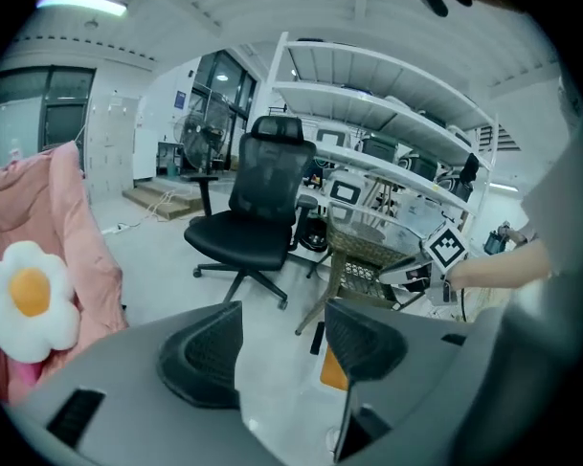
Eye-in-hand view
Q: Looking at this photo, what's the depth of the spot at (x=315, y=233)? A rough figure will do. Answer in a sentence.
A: The camera sees the spot at (x=315, y=233) at a depth of 4 feet.
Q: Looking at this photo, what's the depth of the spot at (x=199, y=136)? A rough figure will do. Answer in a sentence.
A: The camera sees the spot at (x=199, y=136) at a depth of 4 feet.
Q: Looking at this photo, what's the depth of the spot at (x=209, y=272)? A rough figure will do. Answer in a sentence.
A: The camera sees the spot at (x=209, y=272) at a depth of 3 feet.
